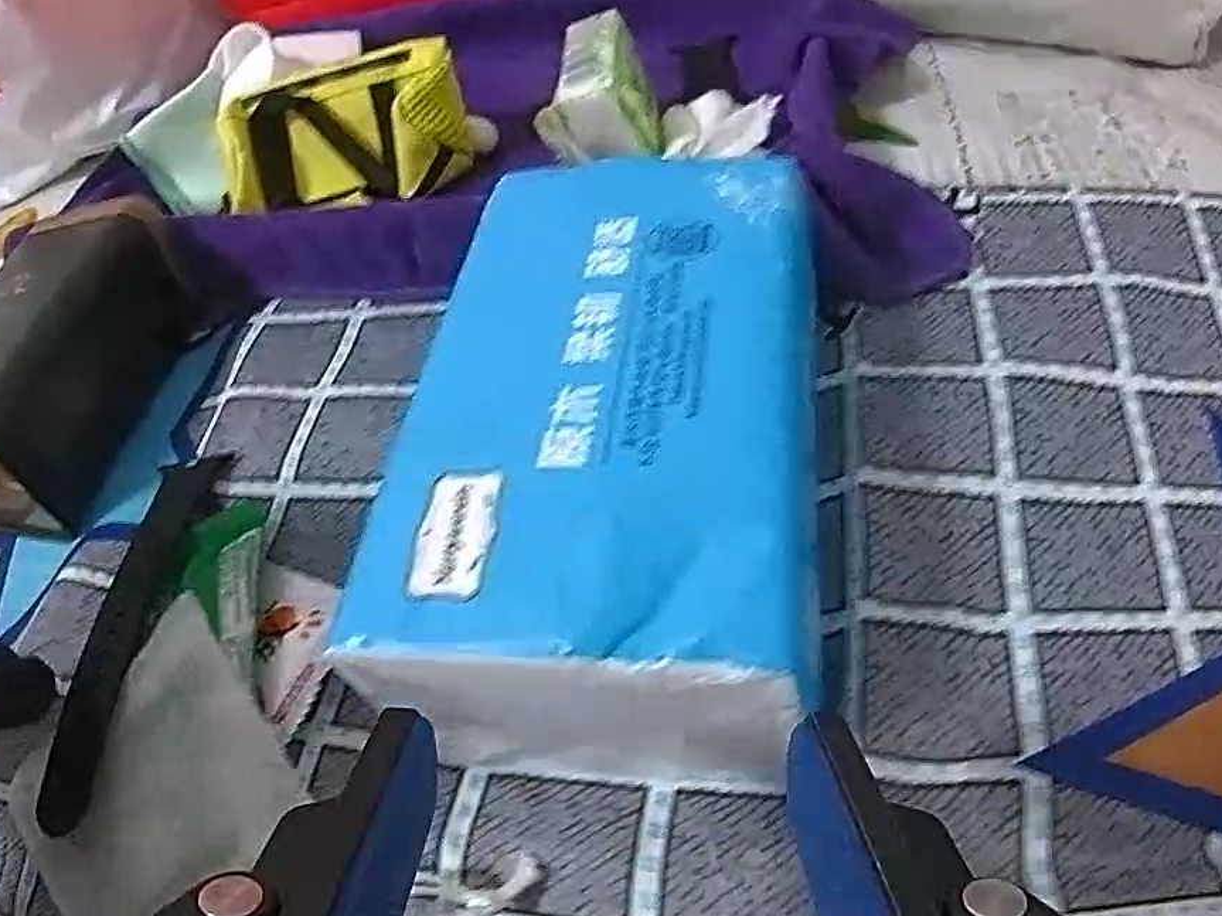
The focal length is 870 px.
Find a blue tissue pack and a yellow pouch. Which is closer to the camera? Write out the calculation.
Blue tissue pack: pixel (609, 439), depth ≈ 16.7 cm
Yellow pouch: pixel (340, 128), depth ≈ 32.2 cm
Depths: 16.7 < 32.2
Answer: blue tissue pack
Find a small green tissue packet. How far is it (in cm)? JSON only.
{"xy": [602, 78], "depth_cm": 26.3}
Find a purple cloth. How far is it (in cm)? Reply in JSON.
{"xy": [368, 255], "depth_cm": 29.1}
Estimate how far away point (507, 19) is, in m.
0.40
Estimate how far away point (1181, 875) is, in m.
0.14
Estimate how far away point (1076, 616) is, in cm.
18.6
